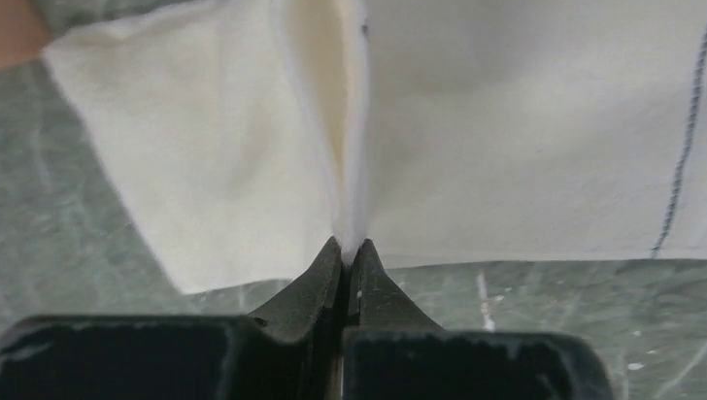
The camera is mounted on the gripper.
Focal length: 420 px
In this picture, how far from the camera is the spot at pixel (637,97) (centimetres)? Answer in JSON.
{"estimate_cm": 17.4}
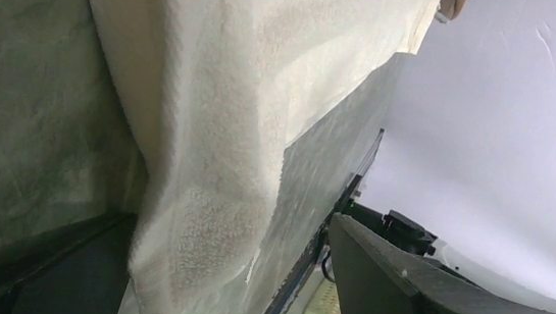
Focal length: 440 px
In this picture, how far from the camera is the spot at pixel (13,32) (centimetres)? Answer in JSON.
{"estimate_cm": 8.1}
